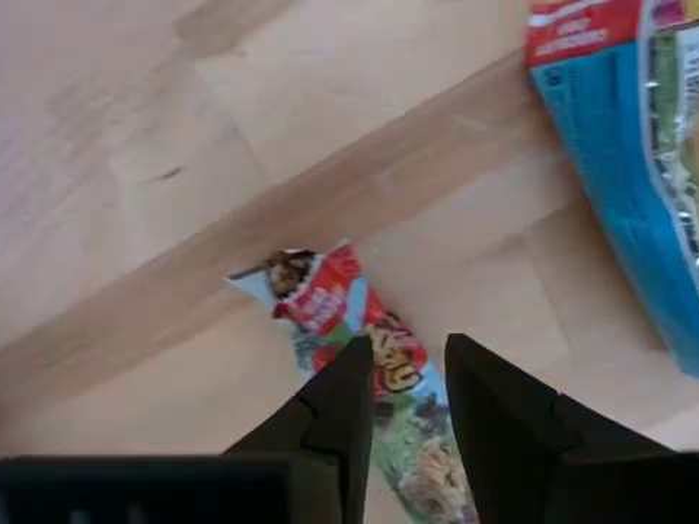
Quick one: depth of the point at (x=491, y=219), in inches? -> Approximately 5 in
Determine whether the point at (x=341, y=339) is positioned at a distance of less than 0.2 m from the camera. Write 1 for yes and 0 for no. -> 1
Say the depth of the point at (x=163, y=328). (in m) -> Approximately 0.14 m
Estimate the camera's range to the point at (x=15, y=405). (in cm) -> Approximately 15 cm
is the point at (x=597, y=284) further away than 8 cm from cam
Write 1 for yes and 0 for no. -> 1
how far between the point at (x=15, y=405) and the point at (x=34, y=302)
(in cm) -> Approximately 4 cm
